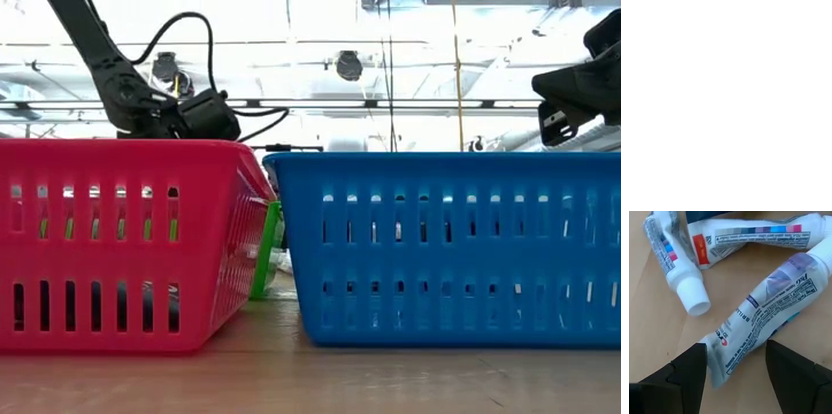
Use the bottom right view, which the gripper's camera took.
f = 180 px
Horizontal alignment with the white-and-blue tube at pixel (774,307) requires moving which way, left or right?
I'm going with right.
